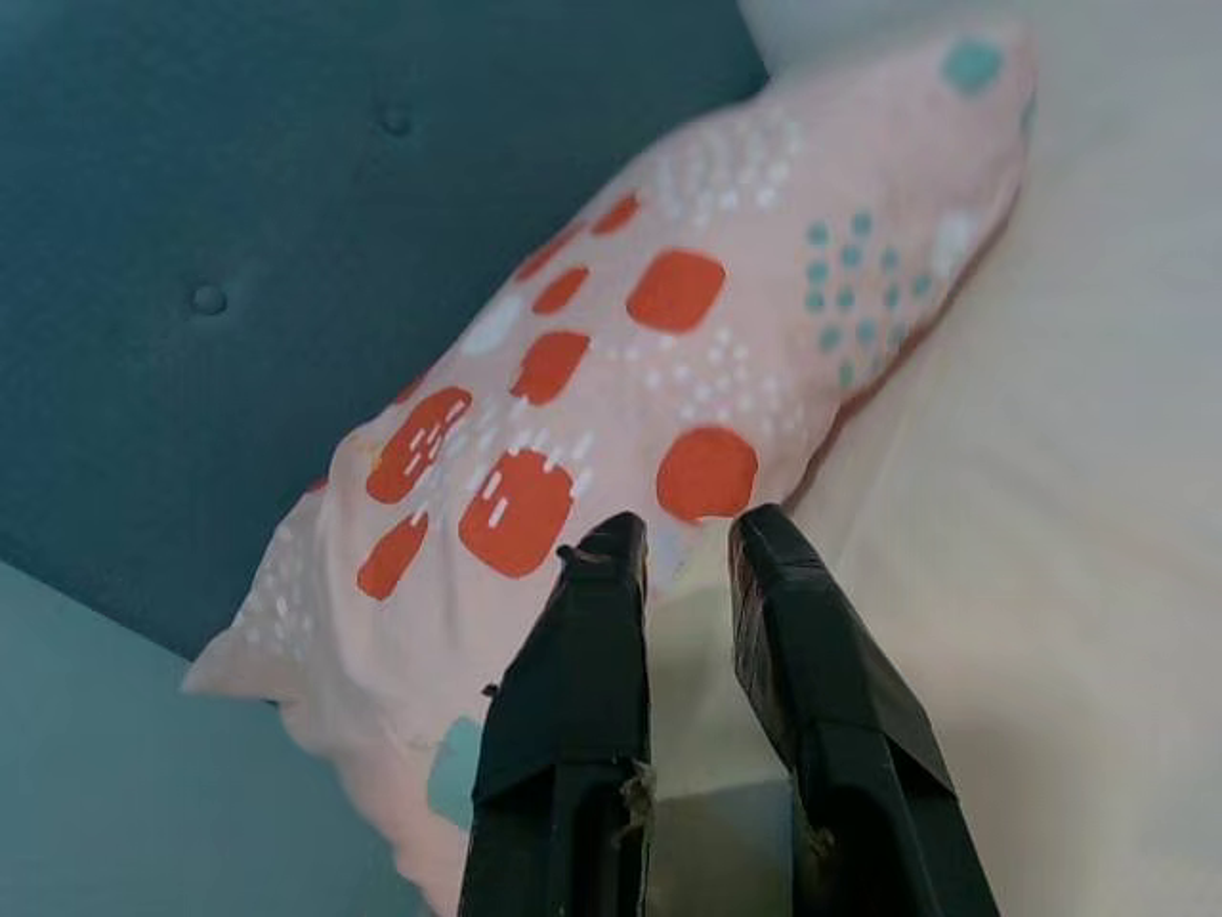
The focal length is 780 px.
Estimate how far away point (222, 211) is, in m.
0.583
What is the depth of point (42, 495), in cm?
53.8
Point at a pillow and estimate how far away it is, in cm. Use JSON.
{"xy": [669, 344], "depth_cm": 44.0}
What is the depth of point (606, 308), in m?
0.477
